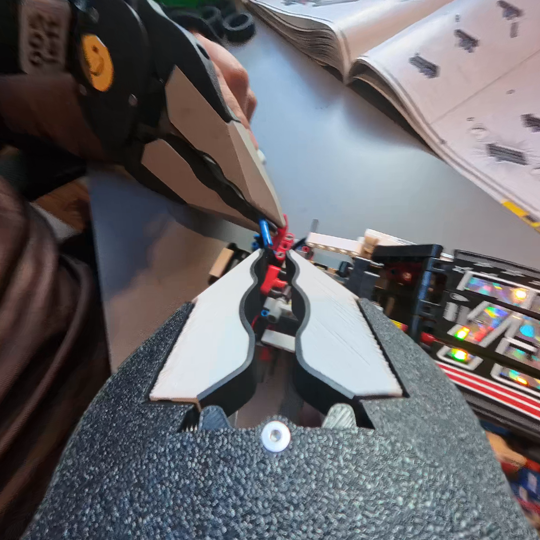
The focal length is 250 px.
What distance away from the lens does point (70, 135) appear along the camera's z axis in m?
0.282

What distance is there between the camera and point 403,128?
0.252 meters

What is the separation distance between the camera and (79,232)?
35.8 cm

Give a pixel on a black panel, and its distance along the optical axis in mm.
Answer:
[500,319], 108 mm

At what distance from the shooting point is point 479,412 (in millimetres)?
94

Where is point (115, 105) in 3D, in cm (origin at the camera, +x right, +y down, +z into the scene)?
(-9.4, -10.0, 15.9)

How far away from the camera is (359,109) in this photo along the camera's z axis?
0.273m

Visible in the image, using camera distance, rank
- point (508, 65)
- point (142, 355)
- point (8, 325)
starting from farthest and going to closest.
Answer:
point (508, 65) → point (8, 325) → point (142, 355)

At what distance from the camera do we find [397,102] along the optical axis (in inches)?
9.63

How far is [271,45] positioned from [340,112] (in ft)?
0.545

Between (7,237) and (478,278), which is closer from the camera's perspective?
(478,278)

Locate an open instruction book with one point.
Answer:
(445, 78)

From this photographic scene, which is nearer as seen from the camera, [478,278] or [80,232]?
[478,278]

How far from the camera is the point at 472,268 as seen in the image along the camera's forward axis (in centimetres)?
11.8

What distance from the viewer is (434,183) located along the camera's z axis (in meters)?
0.221

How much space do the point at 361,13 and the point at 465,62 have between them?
12.3 centimetres

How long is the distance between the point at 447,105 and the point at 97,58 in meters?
0.285

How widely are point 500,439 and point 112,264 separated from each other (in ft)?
0.972

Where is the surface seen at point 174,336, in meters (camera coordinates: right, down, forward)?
(-0.031, 0.022, 0.080)
